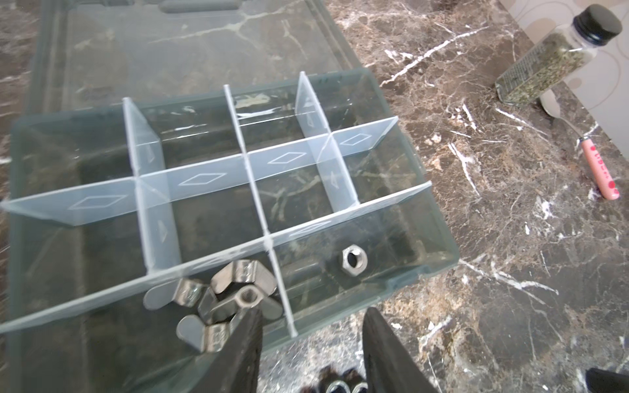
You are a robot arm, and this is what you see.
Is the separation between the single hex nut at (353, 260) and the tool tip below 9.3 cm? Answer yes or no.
No
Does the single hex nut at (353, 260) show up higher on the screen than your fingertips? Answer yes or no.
Yes
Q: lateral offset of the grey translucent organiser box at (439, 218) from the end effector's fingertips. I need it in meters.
0.113 m to the right
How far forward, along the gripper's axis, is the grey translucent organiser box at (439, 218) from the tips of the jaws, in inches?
4.0 in
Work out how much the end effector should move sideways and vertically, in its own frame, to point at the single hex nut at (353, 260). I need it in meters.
0.041 m to the right / 0.061 m down
